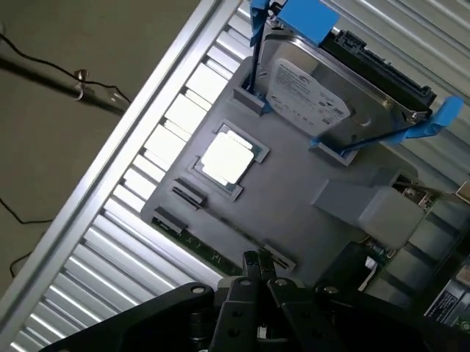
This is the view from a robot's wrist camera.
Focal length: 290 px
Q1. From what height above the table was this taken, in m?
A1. 0.31 m

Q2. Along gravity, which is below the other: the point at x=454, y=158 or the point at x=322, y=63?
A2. the point at x=454, y=158

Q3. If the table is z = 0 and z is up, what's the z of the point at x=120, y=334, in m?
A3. 0.23 m

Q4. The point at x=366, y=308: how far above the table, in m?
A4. 0.22 m

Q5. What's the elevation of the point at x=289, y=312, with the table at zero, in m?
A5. 0.22 m

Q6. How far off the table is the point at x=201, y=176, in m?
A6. 0.02 m

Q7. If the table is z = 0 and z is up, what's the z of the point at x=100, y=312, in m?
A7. 0.00 m

